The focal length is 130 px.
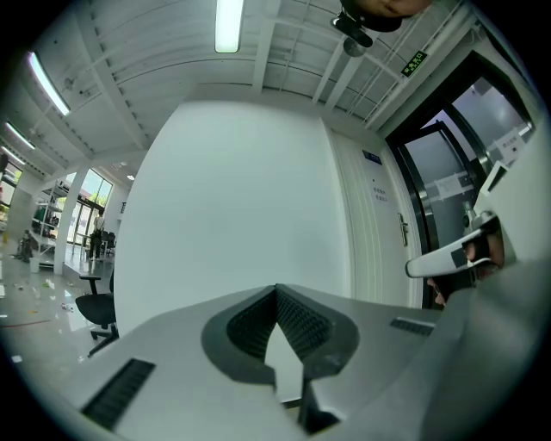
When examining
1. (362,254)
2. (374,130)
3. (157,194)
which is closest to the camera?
(157,194)

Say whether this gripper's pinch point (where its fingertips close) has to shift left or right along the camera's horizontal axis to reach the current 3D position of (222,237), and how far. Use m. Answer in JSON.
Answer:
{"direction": "left", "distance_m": 0.272}

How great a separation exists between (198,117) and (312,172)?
0.997m

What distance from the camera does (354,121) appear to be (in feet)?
4.088

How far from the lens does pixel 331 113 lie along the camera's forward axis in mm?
1170

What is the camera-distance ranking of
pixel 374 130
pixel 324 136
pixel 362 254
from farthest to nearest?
pixel 374 130 → pixel 324 136 → pixel 362 254

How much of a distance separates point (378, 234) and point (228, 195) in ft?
3.619

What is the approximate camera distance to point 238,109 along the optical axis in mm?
874

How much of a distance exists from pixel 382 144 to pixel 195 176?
2.114 metres

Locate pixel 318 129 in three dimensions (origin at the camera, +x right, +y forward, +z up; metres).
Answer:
(0.382, 1.004, 0.824)

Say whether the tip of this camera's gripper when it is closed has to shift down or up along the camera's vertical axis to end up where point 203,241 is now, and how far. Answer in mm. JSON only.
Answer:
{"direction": "down", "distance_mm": 50}

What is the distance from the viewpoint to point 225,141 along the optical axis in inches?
30.09

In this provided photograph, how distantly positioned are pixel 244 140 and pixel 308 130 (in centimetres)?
57.7

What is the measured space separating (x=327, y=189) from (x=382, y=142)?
144.8cm

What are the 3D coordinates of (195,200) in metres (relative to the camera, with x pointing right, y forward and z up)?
(-0.428, 0.628, 0.109)

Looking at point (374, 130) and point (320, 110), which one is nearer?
point (320, 110)

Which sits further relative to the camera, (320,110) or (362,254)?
(320,110)

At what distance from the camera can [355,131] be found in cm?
117.8

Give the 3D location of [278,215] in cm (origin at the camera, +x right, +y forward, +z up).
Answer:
(1.5, 70.6, 2.6)

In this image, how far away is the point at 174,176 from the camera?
0.632 meters

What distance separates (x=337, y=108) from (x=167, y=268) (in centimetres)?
224.4

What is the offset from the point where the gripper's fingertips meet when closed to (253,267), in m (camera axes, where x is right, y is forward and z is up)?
(-0.117, 0.499, -0.176)

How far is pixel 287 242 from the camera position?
0.677 metres

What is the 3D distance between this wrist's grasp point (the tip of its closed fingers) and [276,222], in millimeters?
586

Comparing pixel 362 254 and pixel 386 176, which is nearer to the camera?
pixel 362 254

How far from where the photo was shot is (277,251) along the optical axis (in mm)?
654

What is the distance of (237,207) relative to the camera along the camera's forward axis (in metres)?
0.669
